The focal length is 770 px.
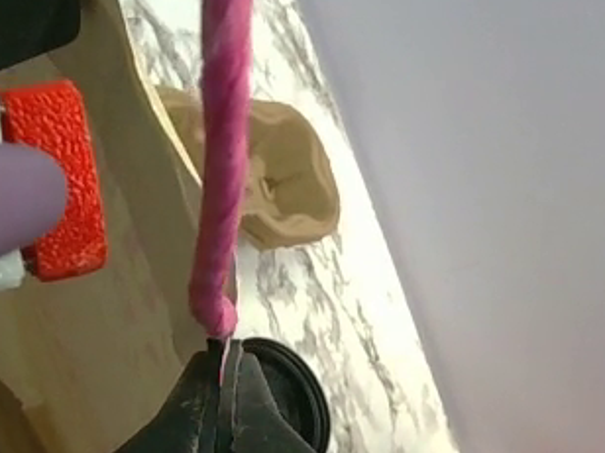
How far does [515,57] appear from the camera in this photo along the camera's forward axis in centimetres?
65.8

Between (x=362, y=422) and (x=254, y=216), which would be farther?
(x=362, y=422)

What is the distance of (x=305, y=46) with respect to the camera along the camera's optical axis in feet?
2.479

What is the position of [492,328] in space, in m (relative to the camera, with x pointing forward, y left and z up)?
(0.684, -0.166, -0.090)

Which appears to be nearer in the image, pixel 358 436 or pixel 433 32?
pixel 358 436

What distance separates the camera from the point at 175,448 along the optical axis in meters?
0.095

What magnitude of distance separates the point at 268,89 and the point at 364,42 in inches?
4.76

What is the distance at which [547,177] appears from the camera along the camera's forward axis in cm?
64.7

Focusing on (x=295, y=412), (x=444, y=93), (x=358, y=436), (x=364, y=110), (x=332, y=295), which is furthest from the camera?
(x=364, y=110)

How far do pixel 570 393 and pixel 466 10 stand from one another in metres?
0.336

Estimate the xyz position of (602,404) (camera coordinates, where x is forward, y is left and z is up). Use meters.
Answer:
(0.629, -0.242, -0.145)

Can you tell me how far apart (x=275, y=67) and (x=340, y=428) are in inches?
12.75

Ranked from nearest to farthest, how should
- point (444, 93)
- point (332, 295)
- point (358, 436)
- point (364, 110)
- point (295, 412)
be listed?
point (295, 412), point (358, 436), point (332, 295), point (444, 93), point (364, 110)

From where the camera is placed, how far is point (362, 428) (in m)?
0.604

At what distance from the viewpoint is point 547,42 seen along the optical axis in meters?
0.641

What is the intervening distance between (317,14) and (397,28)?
0.307ft

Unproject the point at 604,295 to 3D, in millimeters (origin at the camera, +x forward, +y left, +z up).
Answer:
(624, -239, -55)

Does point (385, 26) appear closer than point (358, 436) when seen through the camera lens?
No

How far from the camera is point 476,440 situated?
2.282 feet

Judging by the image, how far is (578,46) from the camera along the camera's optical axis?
2.056ft

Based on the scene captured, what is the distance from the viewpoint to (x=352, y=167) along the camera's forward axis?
0.736m

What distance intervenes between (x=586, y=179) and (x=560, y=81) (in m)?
0.081

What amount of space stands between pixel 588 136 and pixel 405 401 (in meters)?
0.262
